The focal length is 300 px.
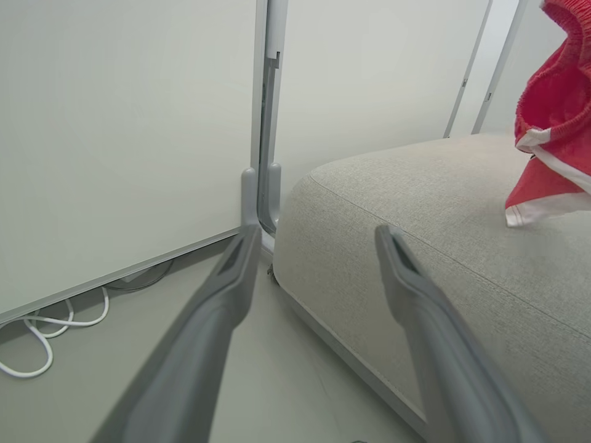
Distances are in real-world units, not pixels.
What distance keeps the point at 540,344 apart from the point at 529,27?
1350mm

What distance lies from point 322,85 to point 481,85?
3.084ft

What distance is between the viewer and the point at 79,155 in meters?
0.500

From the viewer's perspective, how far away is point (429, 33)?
0.942 m

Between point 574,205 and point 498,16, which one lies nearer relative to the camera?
point 574,205

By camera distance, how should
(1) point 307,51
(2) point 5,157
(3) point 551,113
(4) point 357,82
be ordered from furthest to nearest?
(4) point 357,82 → (1) point 307,51 → (2) point 5,157 → (3) point 551,113

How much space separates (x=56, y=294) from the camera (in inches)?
22.69

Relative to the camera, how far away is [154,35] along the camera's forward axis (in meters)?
0.489

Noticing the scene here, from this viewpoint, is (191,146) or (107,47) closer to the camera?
(107,47)

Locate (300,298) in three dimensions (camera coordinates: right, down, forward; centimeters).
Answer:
(1.0, 13.6, 53.7)

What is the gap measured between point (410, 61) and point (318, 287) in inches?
34.13

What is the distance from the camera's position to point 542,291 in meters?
0.278

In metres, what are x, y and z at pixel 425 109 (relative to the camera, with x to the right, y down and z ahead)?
(0.529, -0.459, 1.166)

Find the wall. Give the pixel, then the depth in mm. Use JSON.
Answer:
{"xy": [57, 189], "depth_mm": 502}

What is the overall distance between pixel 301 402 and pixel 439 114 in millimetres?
1262

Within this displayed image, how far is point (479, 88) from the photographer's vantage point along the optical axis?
1.254m

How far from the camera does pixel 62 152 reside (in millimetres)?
483

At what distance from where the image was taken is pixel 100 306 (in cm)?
65.5
